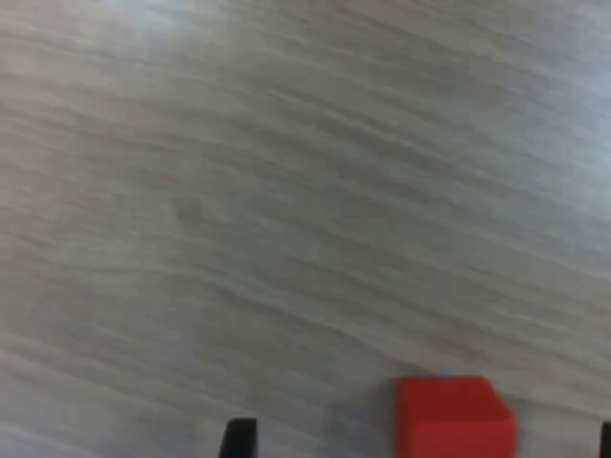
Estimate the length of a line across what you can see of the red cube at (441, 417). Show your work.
Real span ≈ 3.3 cm
Edge pixels: (395, 417), (513, 417)
Apparent span = 513 - 395 = 118 px
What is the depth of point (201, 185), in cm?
16.0
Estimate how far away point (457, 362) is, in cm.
16.8
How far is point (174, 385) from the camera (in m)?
0.17
